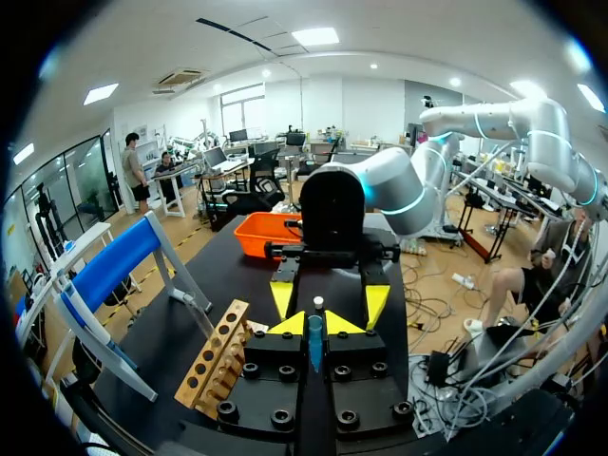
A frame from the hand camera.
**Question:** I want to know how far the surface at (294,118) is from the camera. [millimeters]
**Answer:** 4702 mm

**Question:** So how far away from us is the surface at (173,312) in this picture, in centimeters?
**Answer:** 42.5 cm

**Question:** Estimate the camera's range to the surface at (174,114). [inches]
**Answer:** 138.6 in

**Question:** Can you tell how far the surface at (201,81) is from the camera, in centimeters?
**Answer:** 289.5 cm

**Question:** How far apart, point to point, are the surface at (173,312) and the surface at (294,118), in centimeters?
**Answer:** 546.5 cm

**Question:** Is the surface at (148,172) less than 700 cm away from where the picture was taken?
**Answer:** Yes

